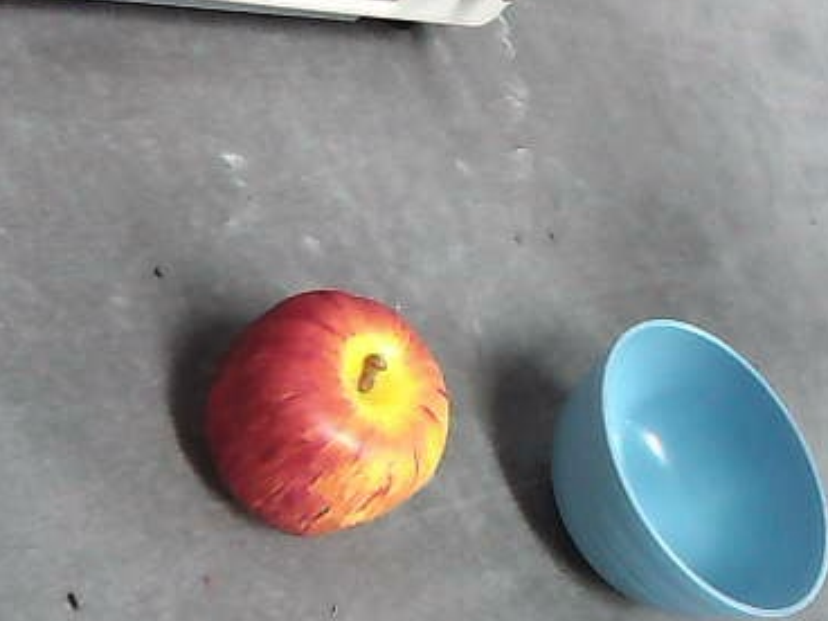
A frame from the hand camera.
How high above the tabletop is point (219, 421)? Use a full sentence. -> Measured up from the tabletop, point (219, 421) is at 1.1 inches.
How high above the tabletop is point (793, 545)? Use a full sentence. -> Point (793, 545) is 1.9 inches above the tabletop.
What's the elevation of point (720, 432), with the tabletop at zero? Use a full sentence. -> Relative to the tabletop, the height of point (720, 432) is 1.2 inches.
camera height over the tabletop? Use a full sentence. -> The camera is 11.0 inches above the tabletop.
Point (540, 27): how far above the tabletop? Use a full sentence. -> Measured up from the tabletop, point (540, 27) is at 0.0 inches.
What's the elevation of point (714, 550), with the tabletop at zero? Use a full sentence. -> Relative to the tabletop, the height of point (714, 550) is 0.7 inches.
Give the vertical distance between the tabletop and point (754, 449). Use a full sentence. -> Relative to the tabletop, the height of point (754, 449) is 1.6 inches.
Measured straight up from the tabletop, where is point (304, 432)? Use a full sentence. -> Relative to the tabletop, the height of point (304, 432) is 2.1 inches.
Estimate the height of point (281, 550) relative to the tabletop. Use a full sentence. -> Point (281, 550) is 0.0 inches above the tabletop.
